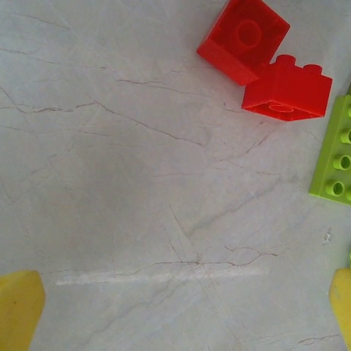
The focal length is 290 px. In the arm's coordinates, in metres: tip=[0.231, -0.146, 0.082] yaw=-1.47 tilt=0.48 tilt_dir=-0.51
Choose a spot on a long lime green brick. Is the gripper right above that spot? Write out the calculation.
Long lime green brick: pixel (346, 150)
Where the gripper would land: (150, 233)
Error right in the image ≈ 0.117 m
Error up in the image ≈ 0.044 m
Image right, in the arm's axes = (cos(yaw), sin(yaw)) = (cos(-1.47), sin(-1.47)) = (0.101, -0.995)
Image up, in the arm's axes = (-sin(yaw), cos(yaw)) = (0.995, 0.101)
Move = error right · image right + error up · image up = 0.117 · (0.101, -0.995) + 0.044 · (0.995, 0.101) = (0.056, -0.112) m
Target = tip + move = (0.231, -0.146) + (0.056, -0.112) = (0.287, -0.258) m
Distance to move = √(0.056² + (-0.112)²) = 0.125 m
Lined up (within 0.02 m)? 0.125 ≥ 0.02, so no
